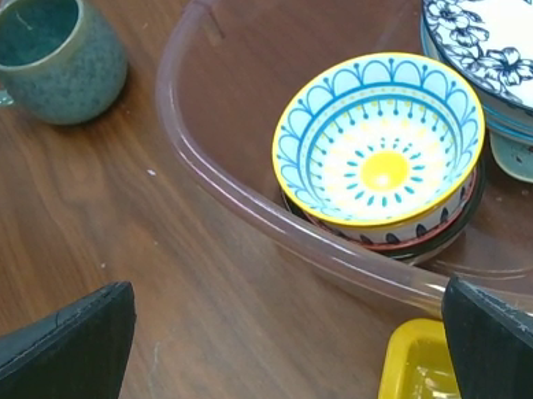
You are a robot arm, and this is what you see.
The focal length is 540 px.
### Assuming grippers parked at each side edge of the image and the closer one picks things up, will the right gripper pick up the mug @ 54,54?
No

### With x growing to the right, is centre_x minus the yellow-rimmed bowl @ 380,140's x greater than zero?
No

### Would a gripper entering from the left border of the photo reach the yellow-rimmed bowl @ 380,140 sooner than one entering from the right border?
No

